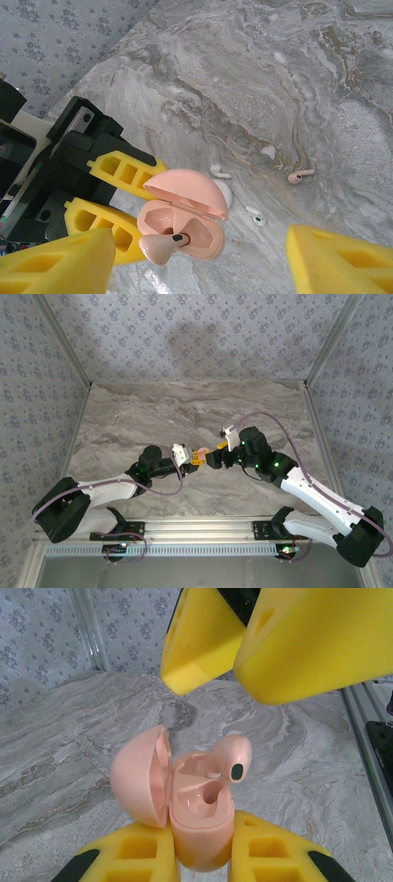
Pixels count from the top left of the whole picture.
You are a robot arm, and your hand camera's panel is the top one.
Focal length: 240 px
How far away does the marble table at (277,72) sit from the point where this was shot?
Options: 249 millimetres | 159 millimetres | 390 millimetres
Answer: 390 millimetres
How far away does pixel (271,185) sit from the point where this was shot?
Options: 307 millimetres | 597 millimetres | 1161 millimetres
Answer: 307 millimetres
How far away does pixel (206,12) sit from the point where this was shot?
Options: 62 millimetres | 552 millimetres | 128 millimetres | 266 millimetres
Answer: 552 millimetres
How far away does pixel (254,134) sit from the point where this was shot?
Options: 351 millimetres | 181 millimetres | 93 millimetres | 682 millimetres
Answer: 351 millimetres
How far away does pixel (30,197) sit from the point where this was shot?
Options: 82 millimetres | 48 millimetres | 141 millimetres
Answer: 141 millimetres
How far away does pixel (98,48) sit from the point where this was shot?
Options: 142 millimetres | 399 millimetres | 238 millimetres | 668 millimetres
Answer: 668 millimetres
